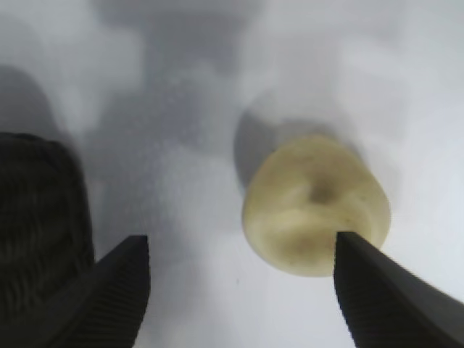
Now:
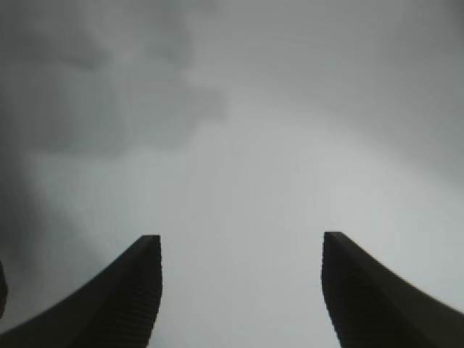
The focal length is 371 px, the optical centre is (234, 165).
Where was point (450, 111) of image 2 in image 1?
out of view
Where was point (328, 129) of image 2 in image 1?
[443, 125]
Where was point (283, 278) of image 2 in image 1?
out of view
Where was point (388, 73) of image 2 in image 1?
out of view
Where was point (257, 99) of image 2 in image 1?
[323, 81]
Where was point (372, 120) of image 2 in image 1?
out of view
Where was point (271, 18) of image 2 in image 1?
out of view
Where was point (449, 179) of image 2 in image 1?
out of view
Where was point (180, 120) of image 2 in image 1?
[214, 115]
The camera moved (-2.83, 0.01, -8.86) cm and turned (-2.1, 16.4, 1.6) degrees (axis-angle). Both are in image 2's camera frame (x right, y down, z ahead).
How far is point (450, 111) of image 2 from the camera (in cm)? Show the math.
In image 1: out of view, so can't triangulate
Depth ~ 27.3 cm
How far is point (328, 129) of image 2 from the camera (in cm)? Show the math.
In image 1: (443, 125)
Lens distortion: small
Without the rotation = (443, 125) rotated by (2.1, -16.4, -1.6) degrees = (319, 112)
Disparity in y = 112 - 129 = -17 px
Pixels from centre = 112 - 165 = -53 px
Depth = (focal length * move down - pixels from centre * move ahead) / disparity = (371 * 0.01 - (-53) * (-8.86)) / (-17) = (3.71 - 469.58) / (-17) = -465.87 / (-17) = 27.4 cm
